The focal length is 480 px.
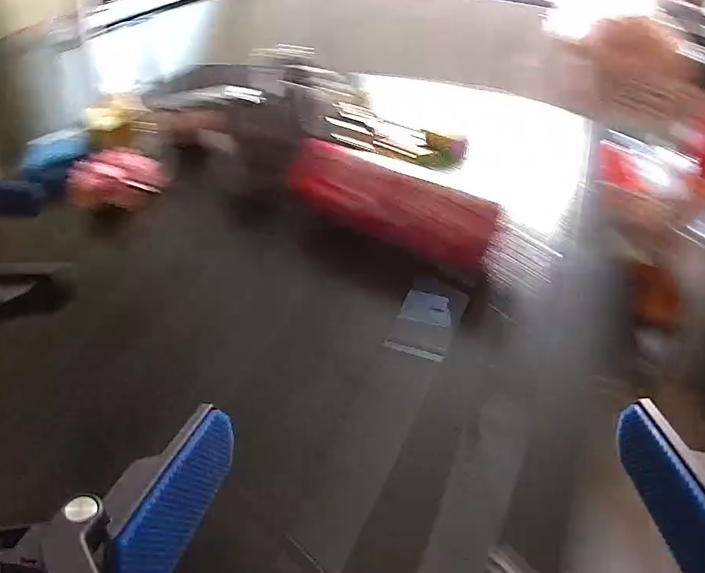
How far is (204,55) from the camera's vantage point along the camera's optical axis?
1.771m

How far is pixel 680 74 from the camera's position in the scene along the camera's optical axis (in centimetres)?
75.1

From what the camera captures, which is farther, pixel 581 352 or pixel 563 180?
pixel 563 180

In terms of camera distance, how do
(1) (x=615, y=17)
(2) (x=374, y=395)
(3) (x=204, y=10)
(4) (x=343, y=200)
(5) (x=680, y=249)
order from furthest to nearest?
1. (3) (x=204, y=10)
2. (5) (x=680, y=249)
3. (1) (x=615, y=17)
4. (4) (x=343, y=200)
5. (2) (x=374, y=395)

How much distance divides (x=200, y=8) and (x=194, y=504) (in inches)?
79.27

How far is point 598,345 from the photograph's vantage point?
0.270 m

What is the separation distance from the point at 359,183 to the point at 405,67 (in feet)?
5.612

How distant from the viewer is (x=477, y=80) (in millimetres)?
1744

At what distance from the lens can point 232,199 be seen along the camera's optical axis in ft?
1.370

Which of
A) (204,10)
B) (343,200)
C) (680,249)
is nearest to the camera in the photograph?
(343,200)

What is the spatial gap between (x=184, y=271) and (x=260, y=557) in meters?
0.217

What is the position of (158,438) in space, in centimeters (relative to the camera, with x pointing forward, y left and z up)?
(23.6, 10.7, -8.1)

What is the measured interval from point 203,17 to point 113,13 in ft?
1.670

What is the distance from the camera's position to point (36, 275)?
0.346m

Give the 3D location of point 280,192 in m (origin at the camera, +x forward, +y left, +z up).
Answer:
(0.423, 0.065, 0.083)

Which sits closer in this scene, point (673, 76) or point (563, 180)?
point (563, 180)

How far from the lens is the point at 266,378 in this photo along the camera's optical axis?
10.50 inches

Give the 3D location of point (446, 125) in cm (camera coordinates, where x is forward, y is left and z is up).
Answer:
(52.4, -10.5, 18.6)

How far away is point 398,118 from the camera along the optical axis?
0.549 m

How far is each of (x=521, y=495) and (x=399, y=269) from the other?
0.586ft

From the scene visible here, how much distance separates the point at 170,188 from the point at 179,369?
23.2 cm

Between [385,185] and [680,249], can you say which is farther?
[680,249]

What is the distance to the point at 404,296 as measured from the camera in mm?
313
